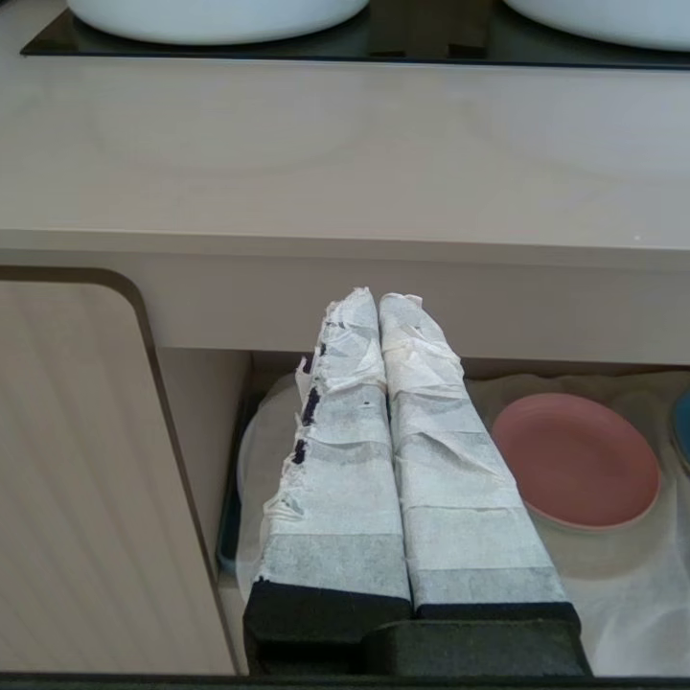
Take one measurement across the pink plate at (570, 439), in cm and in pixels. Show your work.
Real size ≈ 18.8 cm
Edges: (547, 393), (614, 526)
Apparent size = sqrt((614 - 547)^2 + (526 - 393)^2) = 149 px
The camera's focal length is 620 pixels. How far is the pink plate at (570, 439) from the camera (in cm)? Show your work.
Depth = focal length * real size / apparent size = 620 * 18.8 / 149 = 78.2 cm
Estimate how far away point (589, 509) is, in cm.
70.6
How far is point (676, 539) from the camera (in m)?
0.69
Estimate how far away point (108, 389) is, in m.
0.45
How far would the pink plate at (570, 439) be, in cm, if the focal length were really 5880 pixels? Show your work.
Depth = focal length * real size / apparent size = 5880 * 18.8 / 149 = 741.9 cm
